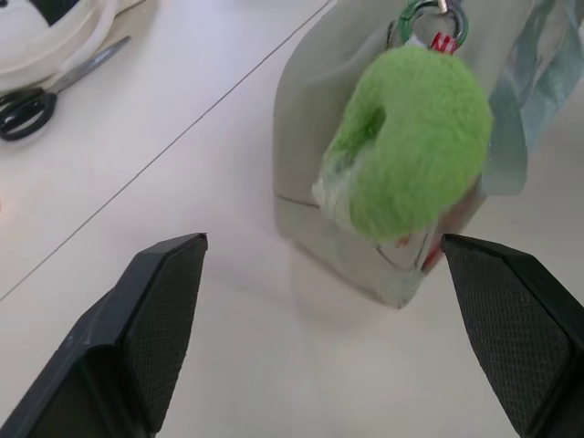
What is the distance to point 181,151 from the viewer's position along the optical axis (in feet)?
0.990

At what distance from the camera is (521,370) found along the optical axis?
6.8cm

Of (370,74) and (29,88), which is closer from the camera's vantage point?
(370,74)

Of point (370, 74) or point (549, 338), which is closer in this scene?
point (549, 338)

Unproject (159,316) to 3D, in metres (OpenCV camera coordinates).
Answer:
(-0.026, 0.018, 0.070)

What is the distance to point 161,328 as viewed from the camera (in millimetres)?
71

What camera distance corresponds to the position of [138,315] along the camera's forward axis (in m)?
0.062

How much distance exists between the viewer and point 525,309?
0.068 m

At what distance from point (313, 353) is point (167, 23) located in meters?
0.395

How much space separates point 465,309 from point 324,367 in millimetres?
125

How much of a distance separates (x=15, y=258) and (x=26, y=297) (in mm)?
37

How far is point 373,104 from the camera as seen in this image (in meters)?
0.085

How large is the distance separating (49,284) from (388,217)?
0.254 metres

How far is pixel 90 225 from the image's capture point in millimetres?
268

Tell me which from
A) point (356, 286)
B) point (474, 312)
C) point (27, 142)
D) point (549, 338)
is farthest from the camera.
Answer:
point (27, 142)

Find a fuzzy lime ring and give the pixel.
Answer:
[411, 155]

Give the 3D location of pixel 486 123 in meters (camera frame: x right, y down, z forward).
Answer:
(0.047, -0.024, 0.087)

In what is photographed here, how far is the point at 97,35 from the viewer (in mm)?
377
